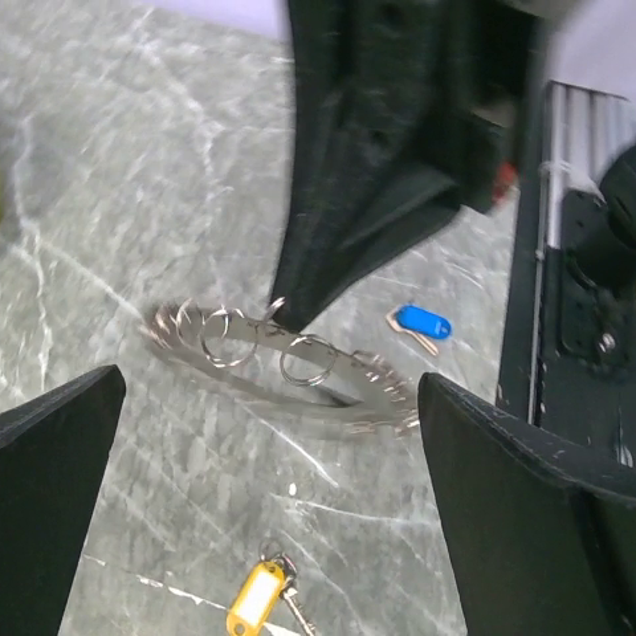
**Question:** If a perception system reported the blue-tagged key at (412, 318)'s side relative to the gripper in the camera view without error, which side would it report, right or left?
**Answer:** right

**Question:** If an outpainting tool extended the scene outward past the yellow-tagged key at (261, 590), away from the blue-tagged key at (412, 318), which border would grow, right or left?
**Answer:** left

